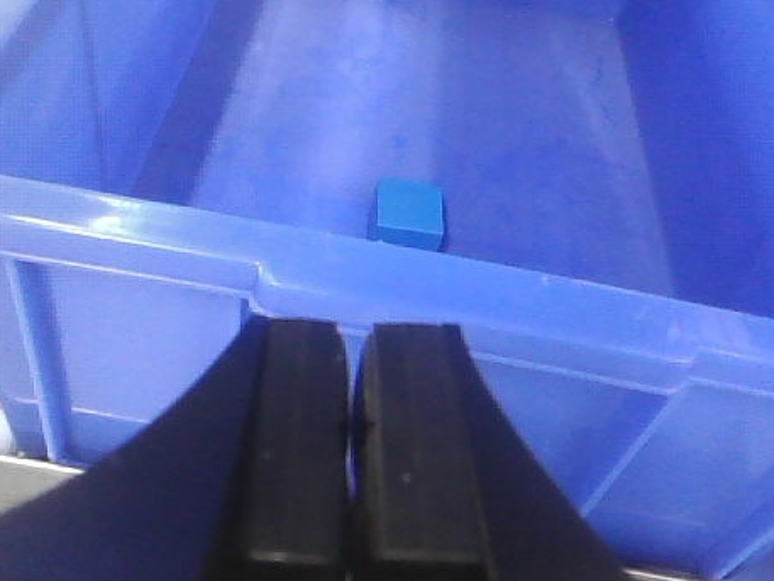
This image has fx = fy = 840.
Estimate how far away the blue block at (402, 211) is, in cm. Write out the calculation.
Actual size ≈ 3.5 cm
Edge pixels: (375, 207), (443, 219)
Size in pixels = √((443 − 375)² + (219 − 207)²) = 69 px
Depth = focal length × actual size / size in pixels = 840 × 3.5 / 69 = 42.6 cm
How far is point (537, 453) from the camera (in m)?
0.28
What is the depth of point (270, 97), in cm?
54.0
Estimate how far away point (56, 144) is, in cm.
34.1
